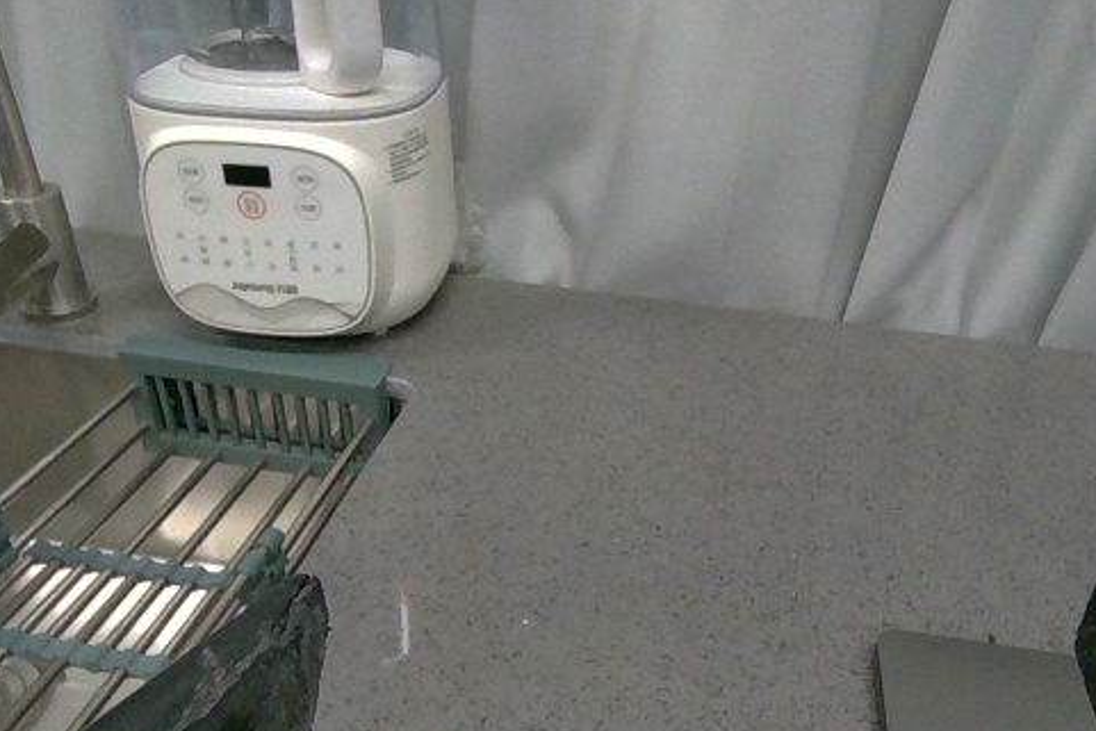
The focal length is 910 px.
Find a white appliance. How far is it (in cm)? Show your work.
Location: (295, 167)
Opposite edges: (134, 123), (445, 96)
Apparent span = sqrt((445 - 134)^2 + (123 - 96)^2) = 312 px
True span: about 19.9 cm
Depth = focal length * true span / apparent span = 910 * 19.9 / 312 = 58.0 cm
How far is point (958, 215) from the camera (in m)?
0.692
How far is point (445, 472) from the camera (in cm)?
54.2
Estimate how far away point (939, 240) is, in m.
0.703
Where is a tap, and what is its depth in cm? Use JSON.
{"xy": [30, 269], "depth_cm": 62.7}
